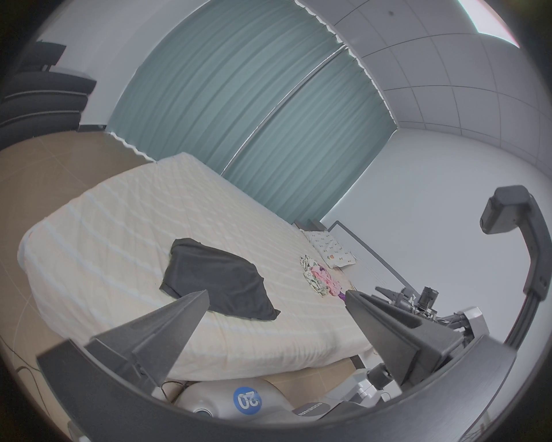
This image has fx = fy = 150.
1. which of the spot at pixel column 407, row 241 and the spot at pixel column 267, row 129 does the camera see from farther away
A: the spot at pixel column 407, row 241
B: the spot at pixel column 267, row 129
B
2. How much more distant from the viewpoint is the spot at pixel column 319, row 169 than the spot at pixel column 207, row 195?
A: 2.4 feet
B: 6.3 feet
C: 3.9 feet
C
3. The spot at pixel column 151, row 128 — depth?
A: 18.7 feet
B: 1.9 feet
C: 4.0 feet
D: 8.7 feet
C
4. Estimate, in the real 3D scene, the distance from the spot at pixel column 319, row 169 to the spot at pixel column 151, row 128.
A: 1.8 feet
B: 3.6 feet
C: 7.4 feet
C
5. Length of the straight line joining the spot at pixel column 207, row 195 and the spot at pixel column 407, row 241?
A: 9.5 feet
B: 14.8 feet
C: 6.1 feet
C
